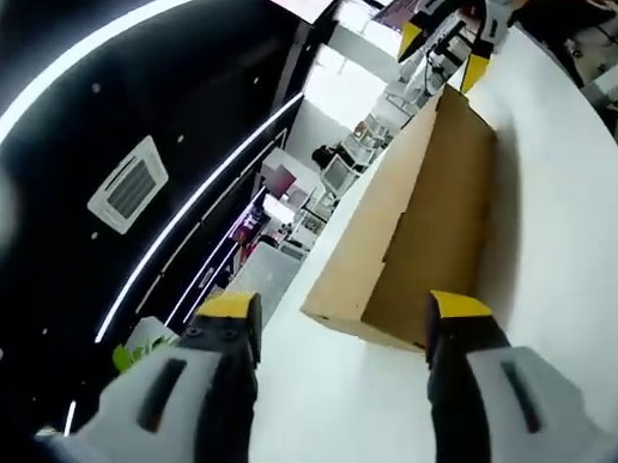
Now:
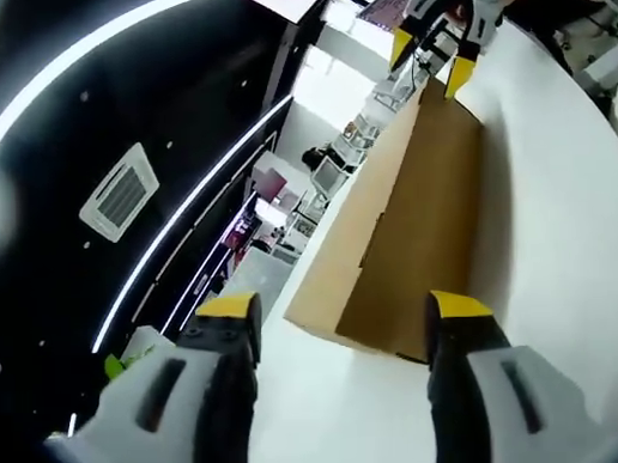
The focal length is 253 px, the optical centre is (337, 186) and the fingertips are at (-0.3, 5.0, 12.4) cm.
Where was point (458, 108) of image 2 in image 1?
[472, 116]
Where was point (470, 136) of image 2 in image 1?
[483, 144]
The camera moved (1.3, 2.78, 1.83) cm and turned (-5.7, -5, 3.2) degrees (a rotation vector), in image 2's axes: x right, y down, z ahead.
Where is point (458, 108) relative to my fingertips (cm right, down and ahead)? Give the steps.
Match in image 1: (472, 116)
Lens distortion: too large to triangulate
Depth ≈ 28.0 cm
Right of the camera ≈ 15.1 cm
Down from the camera ≈ -9.8 cm
Offset = (right, down, depth) - fingertips = (15.1, -9.8, 28.0) - (-0.3, 5.0, 12.4) = (15.4, -14.8, 15.6) cm
Would closing now pinch that exact spot? no
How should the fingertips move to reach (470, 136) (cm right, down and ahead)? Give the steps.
Match in image 1: (483, 144)
Lens distortion: too large to triangulate
Depth ≈ 26.6 cm
Right of the camera ≈ 15.7 cm
Down from the camera ≈ -5.9 cm
Offset = (right, down, depth) - fingertips = (15.7, -5.9, 26.6) - (-0.3, 5.0, 12.4) = (16.0, -10.9, 14.2) cm
Would closing now pinch that exact spot? no
